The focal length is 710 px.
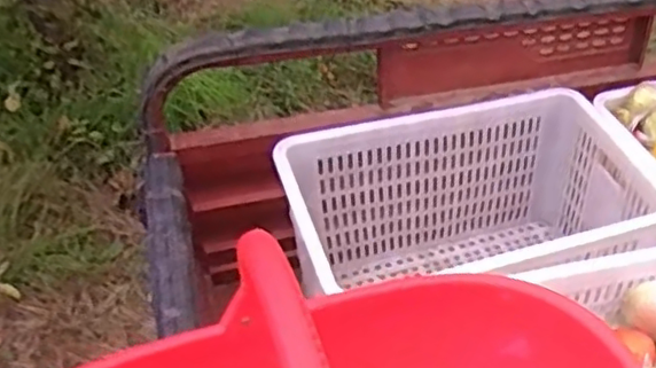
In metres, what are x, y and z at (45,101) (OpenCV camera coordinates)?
(-0.756, -0.221, 2.261)

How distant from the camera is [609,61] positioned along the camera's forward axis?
1.19 m

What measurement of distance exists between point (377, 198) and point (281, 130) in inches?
7.65

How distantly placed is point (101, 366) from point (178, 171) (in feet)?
1.78

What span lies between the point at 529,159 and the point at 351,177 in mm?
327

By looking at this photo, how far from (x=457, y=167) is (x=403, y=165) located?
10.0 cm

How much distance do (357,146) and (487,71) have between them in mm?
259

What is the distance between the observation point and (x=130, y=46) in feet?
7.53

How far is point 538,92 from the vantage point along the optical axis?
3.849ft

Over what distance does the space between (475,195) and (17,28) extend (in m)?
1.53

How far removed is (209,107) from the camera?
7.345 feet

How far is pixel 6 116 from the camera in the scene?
2.28 m

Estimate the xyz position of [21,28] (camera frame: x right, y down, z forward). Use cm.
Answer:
(-80.6, -41.7, 225.4)

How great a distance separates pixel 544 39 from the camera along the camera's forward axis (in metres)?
1.17

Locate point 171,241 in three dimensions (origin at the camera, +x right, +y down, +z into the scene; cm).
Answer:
(-18.6, 7.4, 96.0)

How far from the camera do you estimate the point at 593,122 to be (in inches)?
43.49

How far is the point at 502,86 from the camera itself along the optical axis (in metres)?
1.19

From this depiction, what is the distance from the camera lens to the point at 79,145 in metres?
2.15

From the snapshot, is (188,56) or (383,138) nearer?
(188,56)
